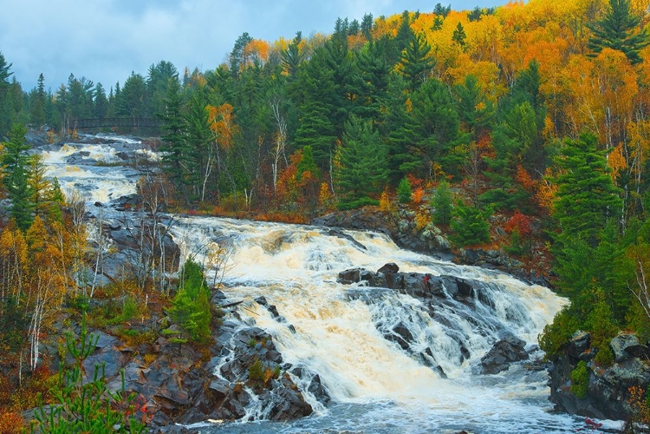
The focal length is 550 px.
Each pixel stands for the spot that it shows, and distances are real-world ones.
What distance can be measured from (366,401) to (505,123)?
121ft

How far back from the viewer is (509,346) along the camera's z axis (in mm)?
27625

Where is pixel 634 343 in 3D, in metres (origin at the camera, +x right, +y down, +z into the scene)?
(10.95, 4.46, 19.56)

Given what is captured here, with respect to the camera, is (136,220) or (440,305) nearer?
(440,305)

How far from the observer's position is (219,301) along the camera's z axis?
91.8ft

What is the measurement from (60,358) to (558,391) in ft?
63.1

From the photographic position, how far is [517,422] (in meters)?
19.6

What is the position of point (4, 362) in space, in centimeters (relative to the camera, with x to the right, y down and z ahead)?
(-1168, 530, 2019)

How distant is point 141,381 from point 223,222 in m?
26.9

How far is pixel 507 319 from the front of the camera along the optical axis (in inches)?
1281

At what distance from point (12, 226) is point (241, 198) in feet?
98.8

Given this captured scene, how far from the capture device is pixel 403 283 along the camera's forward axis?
32438 mm

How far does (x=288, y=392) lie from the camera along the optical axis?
2141cm

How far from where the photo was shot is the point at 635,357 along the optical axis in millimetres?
19297

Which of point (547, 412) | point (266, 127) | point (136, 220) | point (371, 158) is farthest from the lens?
point (266, 127)

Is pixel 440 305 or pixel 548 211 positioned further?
pixel 548 211

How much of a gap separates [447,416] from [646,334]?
7557 millimetres

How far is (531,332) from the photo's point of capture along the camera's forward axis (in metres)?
31.8

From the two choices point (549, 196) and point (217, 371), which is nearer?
point (217, 371)

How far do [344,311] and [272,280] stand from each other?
244 inches

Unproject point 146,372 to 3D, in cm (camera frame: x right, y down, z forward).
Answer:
(-686, 599, 2131)

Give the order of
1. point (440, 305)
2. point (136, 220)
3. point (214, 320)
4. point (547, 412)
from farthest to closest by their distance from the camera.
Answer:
point (136, 220) → point (440, 305) → point (214, 320) → point (547, 412)

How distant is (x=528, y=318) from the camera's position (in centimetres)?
3281
